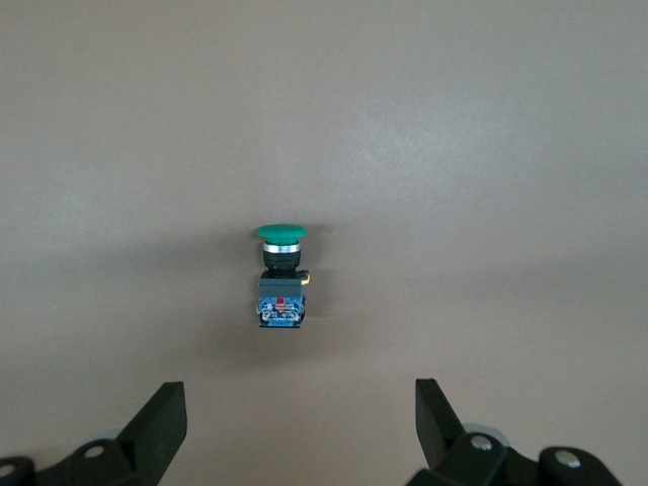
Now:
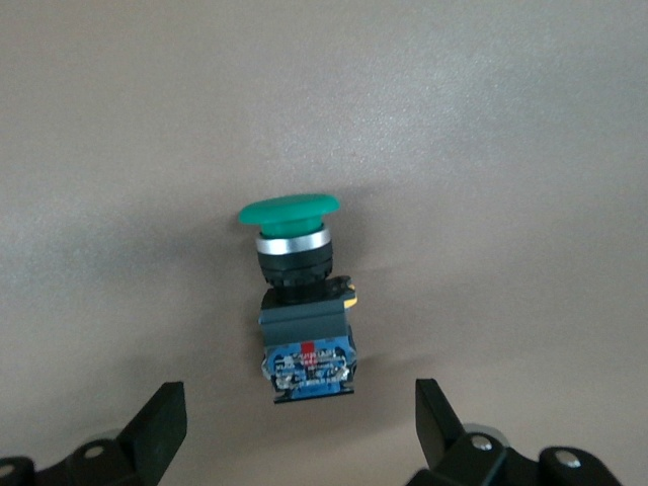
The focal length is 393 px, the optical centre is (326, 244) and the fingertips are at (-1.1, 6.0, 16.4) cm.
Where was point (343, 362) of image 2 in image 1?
[296, 311]
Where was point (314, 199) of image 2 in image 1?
[296, 228]
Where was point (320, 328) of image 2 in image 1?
[287, 292]
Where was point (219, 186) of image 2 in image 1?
[247, 214]
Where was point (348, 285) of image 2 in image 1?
[306, 274]
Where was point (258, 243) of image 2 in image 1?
[264, 246]
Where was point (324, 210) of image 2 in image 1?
[299, 234]
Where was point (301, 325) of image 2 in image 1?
[278, 289]
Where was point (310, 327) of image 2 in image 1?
[283, 291]
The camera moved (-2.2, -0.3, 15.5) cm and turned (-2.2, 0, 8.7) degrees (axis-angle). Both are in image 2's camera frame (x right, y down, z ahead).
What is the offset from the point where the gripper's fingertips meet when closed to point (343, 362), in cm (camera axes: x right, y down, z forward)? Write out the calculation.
Match in image 1: (296, 311)
Lens distortion: small
Corrected for the turn = (296, 311) rotated by (2.2, 0, -8.7) degrees = (305, 299)
Parallax in y = 299 - 362 = -63 px
Pixels from centre = 299 - 244 = 55 px
Depth = (focal length * move down - pixels from centre * move ahead) / parallax = (393 * (-0.3) - 55 * 15.5) / (-63) = (-117.9 - 852.5) / (-63) = -970.4 / (-63) = 15.4 cm
Right of the camera = (x - centre x) * depth / focal length = (343 - 326) * 15.4 / 393 = 0.7 cm
Down from the camera = (y - centre y) * depth / focal length = (362 - 244) * 15.4 / 393 = 4.6 cm
Offset = (right, down, depth) - fingertips = (0.7, 4.6, 15.4) - (-1.1, 6.0, 16.4) = (1.8, -1.4, -1.0) cm
If I closed now, would that point be between the fingertips? maybe
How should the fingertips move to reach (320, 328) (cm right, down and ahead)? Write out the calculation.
Match in image 1: (287, 292)
Lens distortion: small
Corrected for the turn = (287, 292) rotated by (2.2, 0, -8.7) degrees = (294, 282)
Parallax in y = 282 - 328 = -46 px
Pixels from centre = 282 - 244 = 38 px
Depth = (focal length * move down - pixels from centre * move ahead) / parallax = (393 * (-0.3) - 38 * 15.5) / (-46) = (-117.9 - 589) / (-46) = -706.9 / (-46) = 15.4 cm
Right of the camera = (x - centre x) * depth / focal length = (320 - 326) * 15.4 / 393 = -0.2 cm
Down from the camera = (y - centre y) * depth / focal length = (328 - 244) * 15.4 / 393 = 3.3 cm
Offset = (right, down, depth) - fingertips = (-0.2, 3.3, 15.4) - (-1.1, 6.0, 16.4) = (0.9, -2.7, -1.0) cm
If I closed now, would that point be between the fingertips? no
